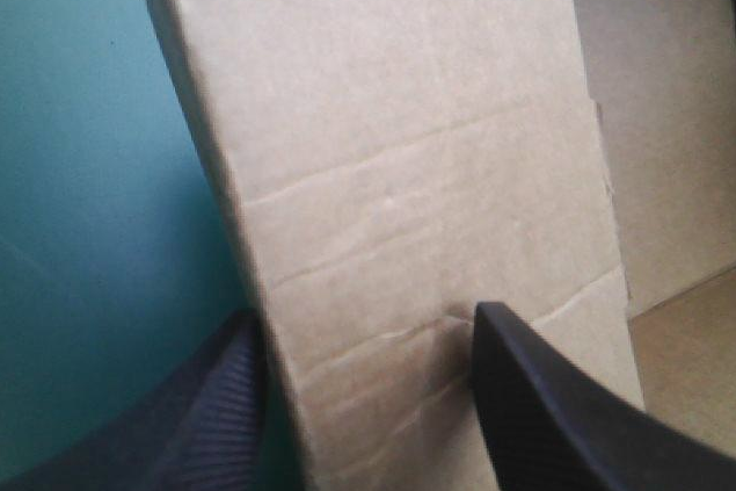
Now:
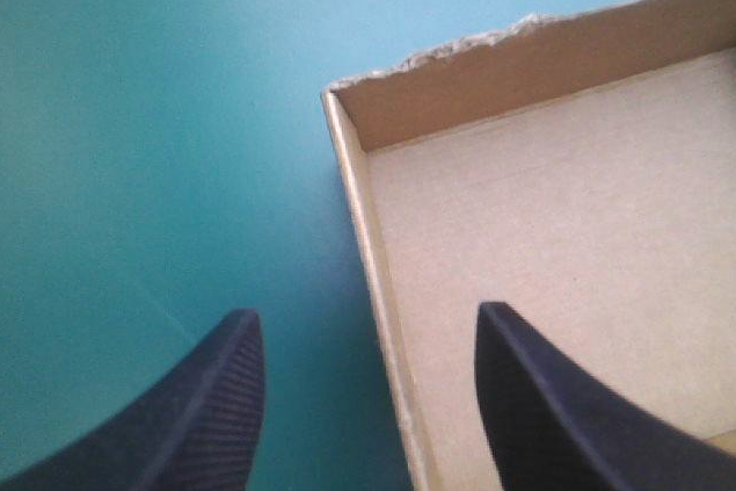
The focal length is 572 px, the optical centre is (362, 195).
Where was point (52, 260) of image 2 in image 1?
out of view
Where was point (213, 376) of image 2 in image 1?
on the gripper
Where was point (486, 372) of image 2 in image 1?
on the gripper
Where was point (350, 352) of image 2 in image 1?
[218, 277]
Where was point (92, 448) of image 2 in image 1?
on the gripper
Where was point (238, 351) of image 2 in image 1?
on the gripper
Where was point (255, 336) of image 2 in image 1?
on the gripper
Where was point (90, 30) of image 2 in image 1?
out of view
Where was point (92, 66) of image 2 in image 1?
out of view
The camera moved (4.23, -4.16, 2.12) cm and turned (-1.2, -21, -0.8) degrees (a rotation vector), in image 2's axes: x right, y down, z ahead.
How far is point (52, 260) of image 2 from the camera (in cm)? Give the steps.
Same point in image 1: out of view, so can't triangulate
Depth ≈ 29.8 cm
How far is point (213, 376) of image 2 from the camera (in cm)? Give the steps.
Same point in image 1: it moves with the camera, so can't triangulate
Depth ≈ 8.9 cm
